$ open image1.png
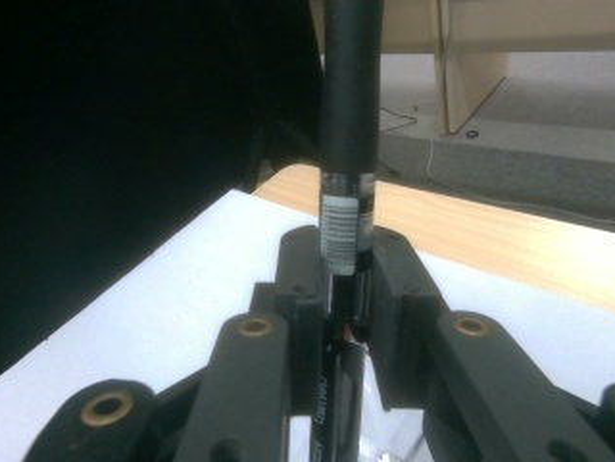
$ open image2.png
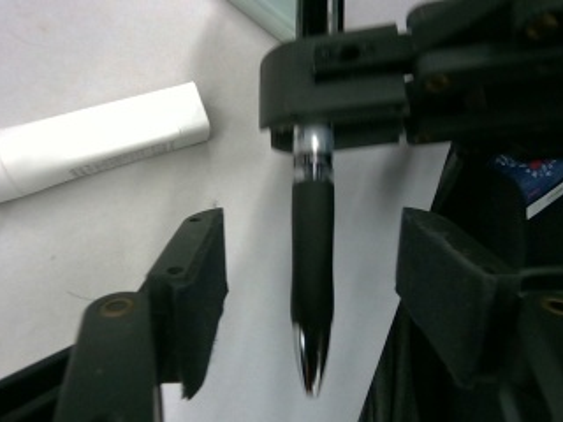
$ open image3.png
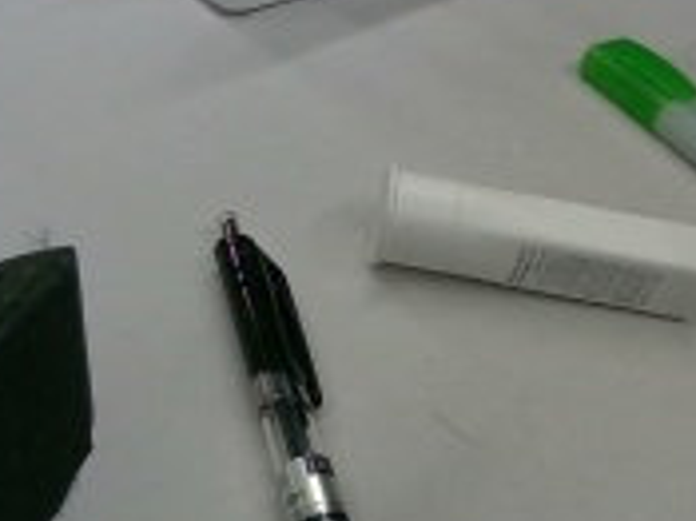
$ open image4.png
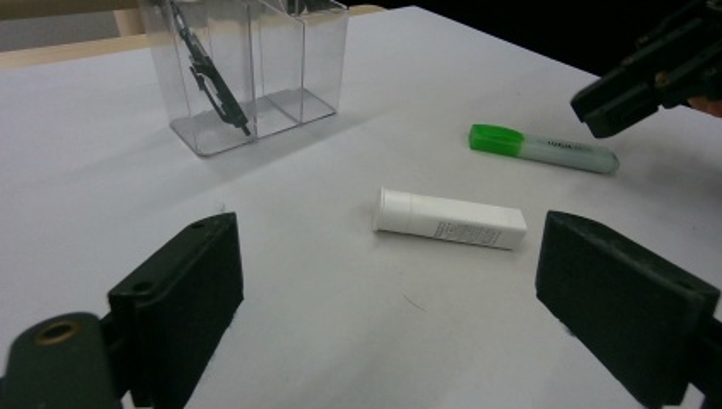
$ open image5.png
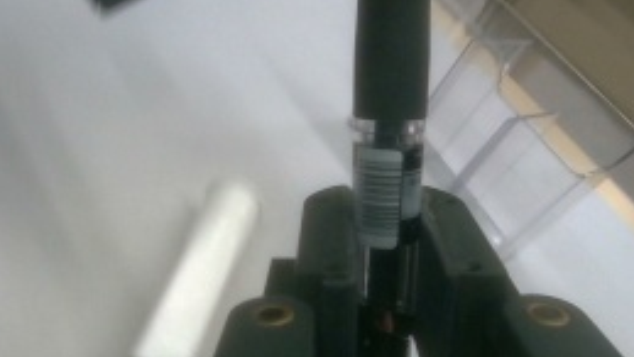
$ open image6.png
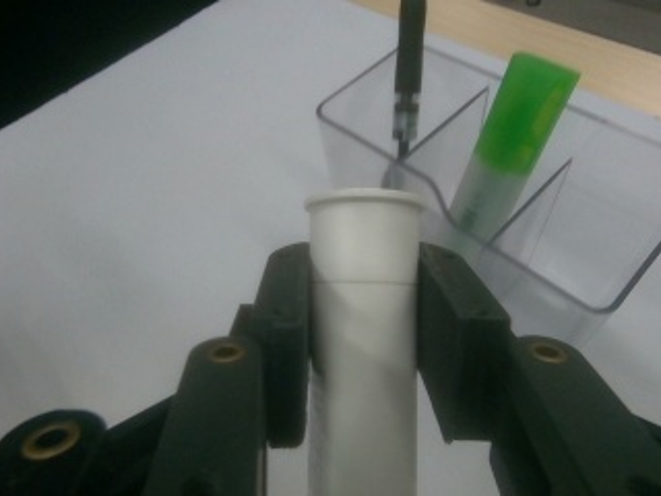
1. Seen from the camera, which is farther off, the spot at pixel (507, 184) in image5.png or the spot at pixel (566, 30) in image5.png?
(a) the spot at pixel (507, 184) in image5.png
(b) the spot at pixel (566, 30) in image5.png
b
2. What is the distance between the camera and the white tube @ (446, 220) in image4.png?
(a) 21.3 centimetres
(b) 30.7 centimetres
a
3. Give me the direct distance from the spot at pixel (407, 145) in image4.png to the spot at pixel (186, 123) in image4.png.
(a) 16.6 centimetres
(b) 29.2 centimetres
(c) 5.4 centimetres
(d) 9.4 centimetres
a
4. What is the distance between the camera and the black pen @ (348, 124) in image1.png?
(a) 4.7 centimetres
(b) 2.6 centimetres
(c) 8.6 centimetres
c
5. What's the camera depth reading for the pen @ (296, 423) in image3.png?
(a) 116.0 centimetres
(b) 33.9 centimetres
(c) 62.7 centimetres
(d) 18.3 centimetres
d
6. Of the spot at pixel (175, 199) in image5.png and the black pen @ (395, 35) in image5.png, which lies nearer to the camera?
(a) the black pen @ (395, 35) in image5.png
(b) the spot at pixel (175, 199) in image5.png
a
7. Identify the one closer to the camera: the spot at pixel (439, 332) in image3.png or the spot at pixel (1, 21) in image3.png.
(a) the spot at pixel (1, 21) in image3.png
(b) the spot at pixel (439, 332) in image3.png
b
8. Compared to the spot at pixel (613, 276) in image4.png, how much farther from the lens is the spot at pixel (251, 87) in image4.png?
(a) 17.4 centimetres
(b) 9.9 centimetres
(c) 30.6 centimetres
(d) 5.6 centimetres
a
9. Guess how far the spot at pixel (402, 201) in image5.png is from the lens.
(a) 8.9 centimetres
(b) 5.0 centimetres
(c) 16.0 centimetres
a
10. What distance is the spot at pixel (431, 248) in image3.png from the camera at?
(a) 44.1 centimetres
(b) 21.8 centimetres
b
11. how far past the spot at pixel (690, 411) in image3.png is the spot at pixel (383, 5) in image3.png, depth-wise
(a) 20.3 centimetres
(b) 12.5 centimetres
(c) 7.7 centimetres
b
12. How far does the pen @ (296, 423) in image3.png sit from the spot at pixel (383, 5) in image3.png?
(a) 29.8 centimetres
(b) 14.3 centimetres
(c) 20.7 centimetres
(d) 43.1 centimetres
c
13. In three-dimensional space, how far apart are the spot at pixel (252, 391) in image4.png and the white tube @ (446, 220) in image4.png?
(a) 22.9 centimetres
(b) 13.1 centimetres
b
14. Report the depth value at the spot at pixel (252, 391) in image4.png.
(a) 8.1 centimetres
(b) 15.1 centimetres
b
